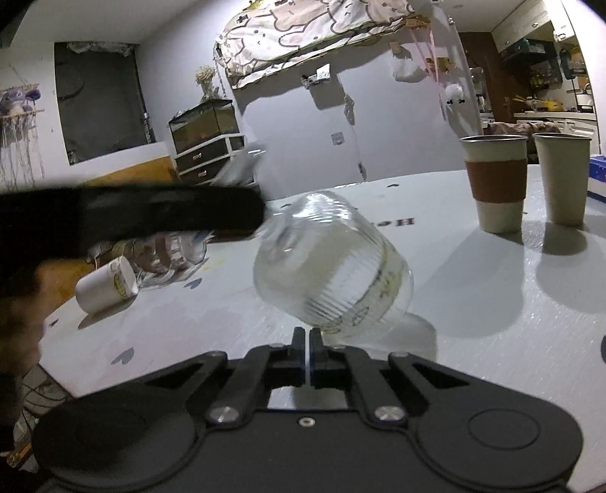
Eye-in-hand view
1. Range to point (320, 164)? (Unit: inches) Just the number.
51.3
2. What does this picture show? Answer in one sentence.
A black gripper is in front of a tilted clear glass on a white table, with paper cups standing to the right and a room with shelves and a kitchen area in the background.
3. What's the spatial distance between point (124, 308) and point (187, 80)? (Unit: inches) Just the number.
59.3
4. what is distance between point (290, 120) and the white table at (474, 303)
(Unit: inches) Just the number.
51.2
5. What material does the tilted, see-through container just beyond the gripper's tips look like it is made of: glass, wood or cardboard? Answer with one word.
Glass
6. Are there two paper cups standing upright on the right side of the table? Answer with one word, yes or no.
Yes
